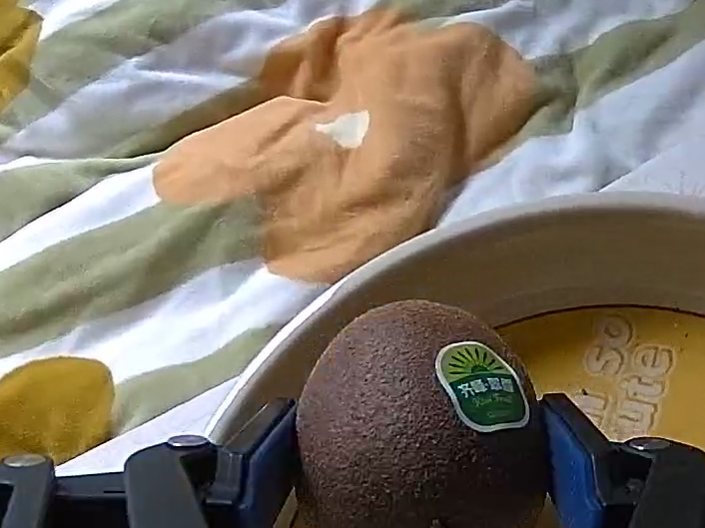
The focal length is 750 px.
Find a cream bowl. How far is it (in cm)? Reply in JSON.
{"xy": [532, 242], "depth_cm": 19.1}
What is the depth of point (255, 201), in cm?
49.0
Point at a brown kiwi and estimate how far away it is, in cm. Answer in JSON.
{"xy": [417, 441], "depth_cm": 12.1}
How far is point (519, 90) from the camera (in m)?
0.526
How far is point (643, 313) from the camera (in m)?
0.195
